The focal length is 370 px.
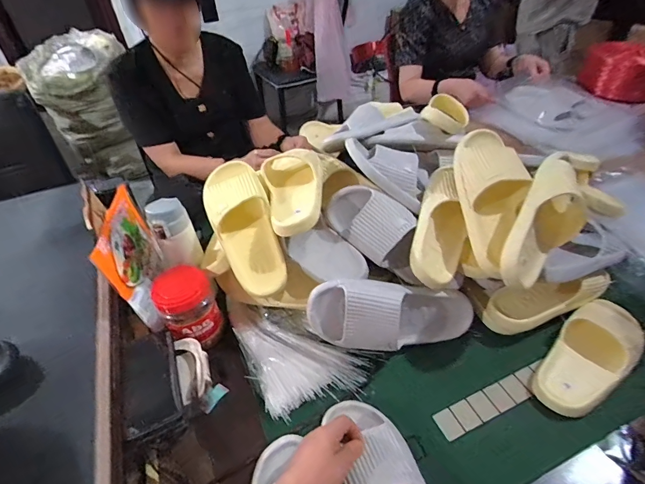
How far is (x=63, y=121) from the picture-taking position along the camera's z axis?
2.126 metres

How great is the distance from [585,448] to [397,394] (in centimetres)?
25.8

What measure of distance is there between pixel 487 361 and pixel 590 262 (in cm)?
22.5

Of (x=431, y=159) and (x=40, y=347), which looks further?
(x=431, y=159)

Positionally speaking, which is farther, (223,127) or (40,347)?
(223,127)

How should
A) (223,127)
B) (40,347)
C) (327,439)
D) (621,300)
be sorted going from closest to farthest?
(327,439), (40,347), (621,300), (223,127)

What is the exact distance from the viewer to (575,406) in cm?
51.4

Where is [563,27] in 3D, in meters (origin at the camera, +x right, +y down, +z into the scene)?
(0.989, -0.879, 1.501)

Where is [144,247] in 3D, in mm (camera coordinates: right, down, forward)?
(-317, 10, 651)

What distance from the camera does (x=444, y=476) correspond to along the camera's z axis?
491mm

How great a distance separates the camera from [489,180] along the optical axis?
584 millimetres

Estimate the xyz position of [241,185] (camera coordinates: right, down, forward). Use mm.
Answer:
(-138, -95, 621)

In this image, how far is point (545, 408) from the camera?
1.763 ft

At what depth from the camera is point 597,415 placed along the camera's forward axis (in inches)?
23.24

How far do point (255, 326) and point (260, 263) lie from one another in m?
0.121

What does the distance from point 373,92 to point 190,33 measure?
5.835 feet

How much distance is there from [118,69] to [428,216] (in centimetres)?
95.2

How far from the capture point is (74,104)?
1.979 metres

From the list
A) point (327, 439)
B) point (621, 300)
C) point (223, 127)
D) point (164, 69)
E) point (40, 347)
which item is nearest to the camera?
point (327, 439)

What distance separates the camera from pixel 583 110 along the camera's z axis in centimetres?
105.6

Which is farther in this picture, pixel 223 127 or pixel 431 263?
pixel 223 127

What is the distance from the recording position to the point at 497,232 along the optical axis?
23.60 inches

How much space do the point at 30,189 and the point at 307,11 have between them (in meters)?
1.871
